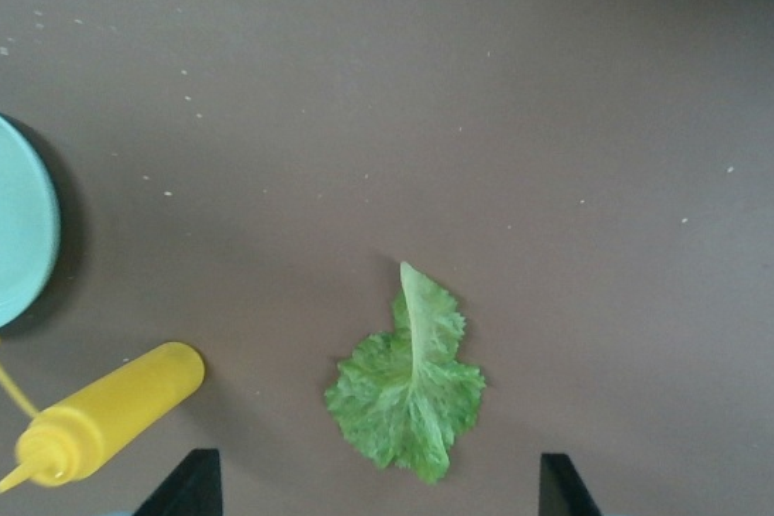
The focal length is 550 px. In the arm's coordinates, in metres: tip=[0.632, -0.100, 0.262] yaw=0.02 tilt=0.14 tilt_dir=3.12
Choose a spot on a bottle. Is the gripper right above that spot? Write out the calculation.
Bottle: at (85, 429)
Spot straight below the gripper: (449, 310)
Error right in the image ≈ -0.207 m
Error up in the image ≈ -0.053 m
Image right, in the arm's axes = (cos(yaw), sin(yaw)) = (cos(0.02), sin(0.02)) = (1.000, 0.020)
Image up, in the arm's axes = (-sin(yaw), cos(yaw)) = (-0.020, 1.000)
Move = error right × image right + error up × image up = -0.207 × (1.000, 0.020) + (-0.053) × (-0.020, 1.000) = (-0.206, -0.057) m
Goal = tip + move = (0.632, -0.100) + (-0.206, -0.057) = (0.426, -0.157) m
Length of the move = √((-0.206)² + (-0.057)²) = 0.214 m
Lined up (within 0.02 m)? 0.214 ≥ 0.02, so no
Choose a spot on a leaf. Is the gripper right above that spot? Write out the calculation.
Leaf: at (403, 397)
Spot straight below the gripper: (449, 310)
Error right in the image ≈ -0.035 m
Error up in the image ≈ -0.068 m
Image right, in the arm's axes = (cos(yaw), sin(yaw)) = (cos(0.02), sin(0.02)) = (1.000, 0.020)
Image up, in the arm's axes = (-sin(yaw), cos(yaw)) = (-0.020, 1.000)
Move = error right × image right + error up × image up = -0.035 × (1.000, 0.020) + (-0.068) × (-0.020, 1.000) = (-0.034, -0.069) m
Goal = tip + move = (0.632, -0.100) + (-0.034, -0.069) = (0.598, -0.169) m
Length of the move = √((-0.034)² + (-0.069)²) = 0.077 m
Lined up (within 0.02 m)? 0.077 ≥ 0.02, so no
